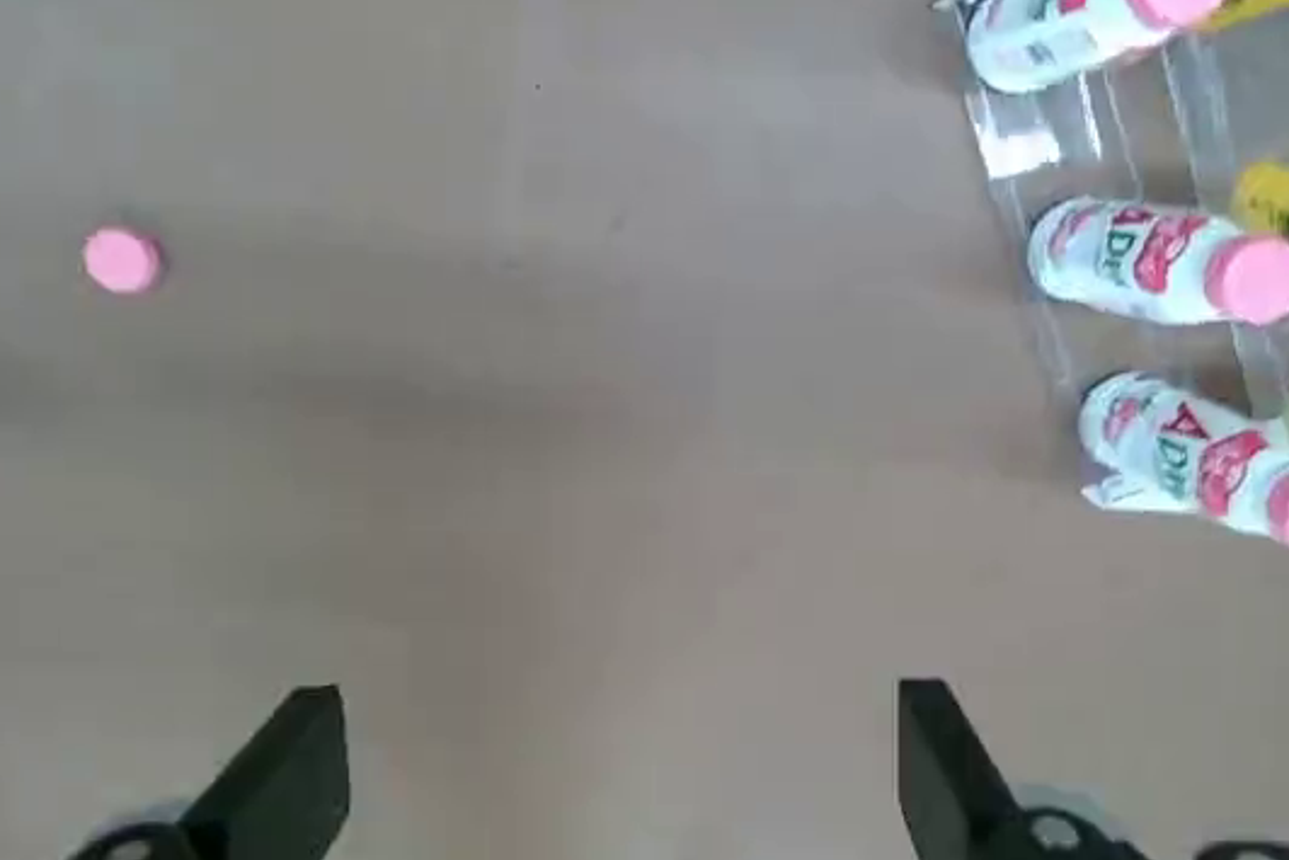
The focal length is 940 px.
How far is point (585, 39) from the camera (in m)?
0.58
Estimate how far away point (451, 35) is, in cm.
57.4
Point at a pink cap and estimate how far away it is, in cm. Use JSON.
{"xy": [119, 262], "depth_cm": 58.2}
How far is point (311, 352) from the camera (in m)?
0.61
